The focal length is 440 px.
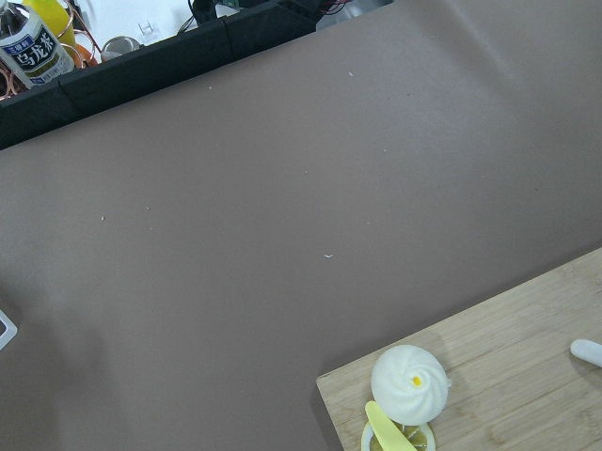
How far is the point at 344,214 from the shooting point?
437 millimetres

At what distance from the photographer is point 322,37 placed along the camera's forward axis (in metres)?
0.523

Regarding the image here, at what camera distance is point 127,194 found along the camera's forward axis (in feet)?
1.497

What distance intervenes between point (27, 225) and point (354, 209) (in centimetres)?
33.4

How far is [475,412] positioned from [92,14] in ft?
2.456

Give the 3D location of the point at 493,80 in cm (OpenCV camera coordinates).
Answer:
(21.4, -16.5, 48.9)

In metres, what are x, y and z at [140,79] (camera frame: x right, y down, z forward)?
(-0.177, -0.164, 0.482)

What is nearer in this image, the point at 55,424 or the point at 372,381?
the point at 372,381

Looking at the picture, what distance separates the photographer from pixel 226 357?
0.391 metres

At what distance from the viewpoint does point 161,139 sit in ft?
1.574

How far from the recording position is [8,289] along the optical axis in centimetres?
42.4

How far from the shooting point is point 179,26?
0.663 meters

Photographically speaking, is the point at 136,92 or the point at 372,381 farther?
the point at 136,92

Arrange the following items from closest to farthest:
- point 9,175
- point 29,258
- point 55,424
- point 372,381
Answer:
point 372,381 < point 55,424 < point 29,258 < point 9,175

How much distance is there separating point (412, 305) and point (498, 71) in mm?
290

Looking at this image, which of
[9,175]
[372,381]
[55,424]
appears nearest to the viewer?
[372,381]

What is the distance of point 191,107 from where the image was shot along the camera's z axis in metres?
0.493

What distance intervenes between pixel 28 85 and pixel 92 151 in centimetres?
11.0

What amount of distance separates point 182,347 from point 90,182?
8.11 inches

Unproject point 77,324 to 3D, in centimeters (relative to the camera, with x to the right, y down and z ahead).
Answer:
(-20.9, 9.0, 40.8)

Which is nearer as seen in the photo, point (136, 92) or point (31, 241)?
point (31, 241)

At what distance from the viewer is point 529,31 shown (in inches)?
20.14

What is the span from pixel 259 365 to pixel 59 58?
0.401 meters
